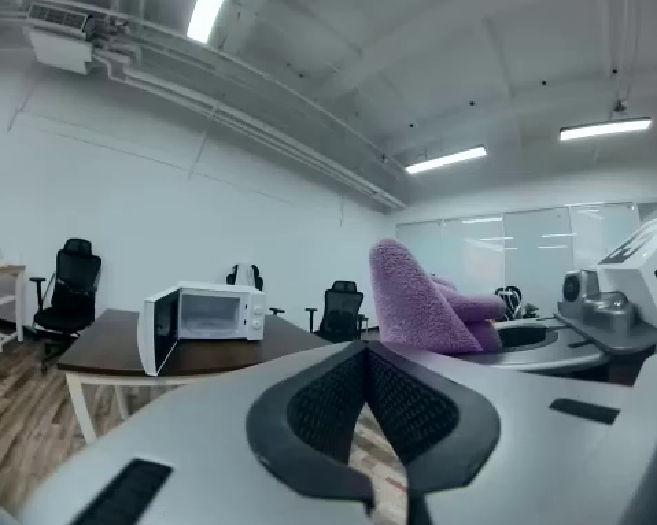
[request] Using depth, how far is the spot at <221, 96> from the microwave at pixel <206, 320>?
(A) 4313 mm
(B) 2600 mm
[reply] B
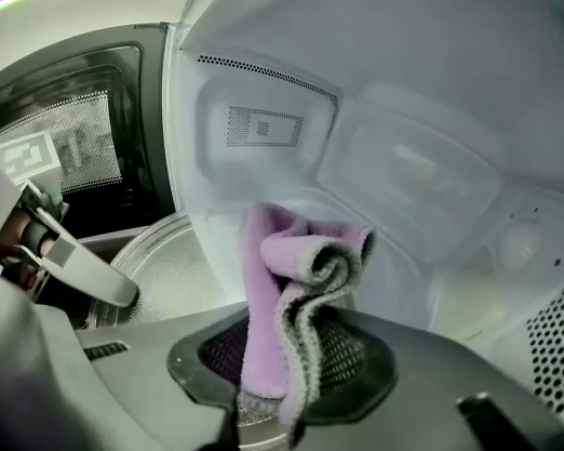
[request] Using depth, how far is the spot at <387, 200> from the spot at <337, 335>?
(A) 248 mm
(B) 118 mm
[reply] A
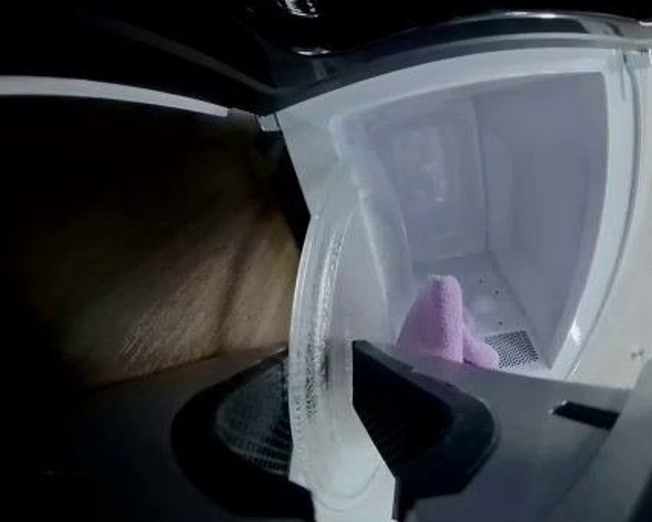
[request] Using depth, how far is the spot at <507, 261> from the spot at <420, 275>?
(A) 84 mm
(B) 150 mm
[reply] B
